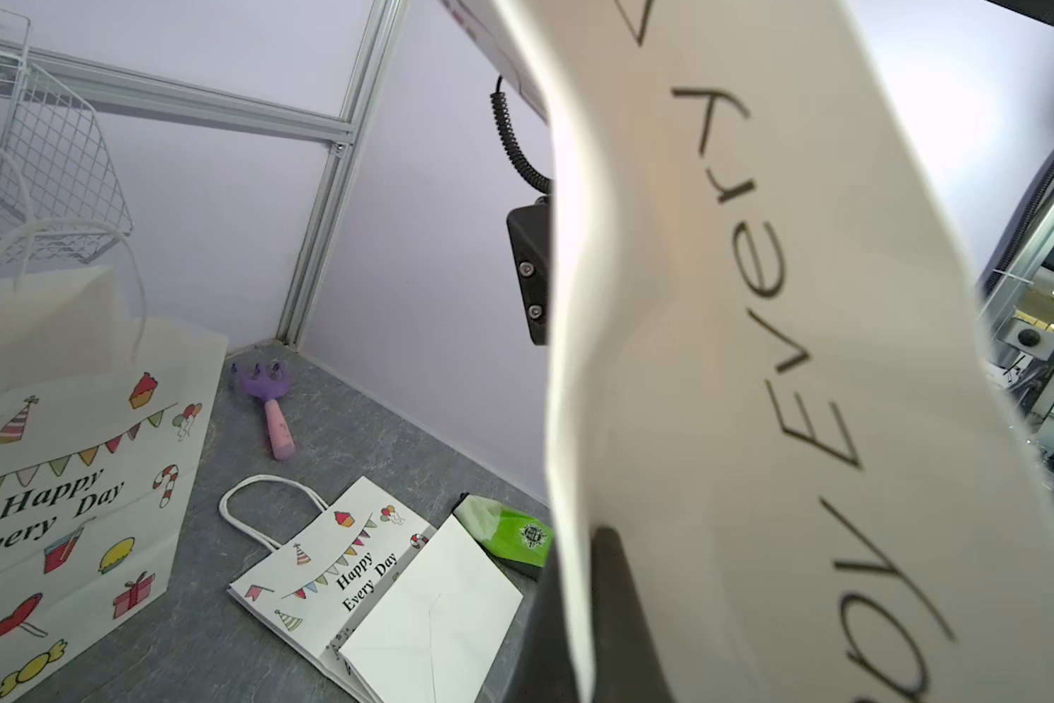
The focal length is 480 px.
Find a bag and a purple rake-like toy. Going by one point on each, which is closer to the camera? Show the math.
Bag: pixel (39, 474), depth ≈ 30.8 cm
Purple rake-like toy: pixel (265, 385), depth ≈ 73.8 cm
Compare the depths: 30.8 < 73.8
Answer: bag
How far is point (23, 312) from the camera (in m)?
0.363
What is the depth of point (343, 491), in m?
0.663
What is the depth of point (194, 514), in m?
0.544
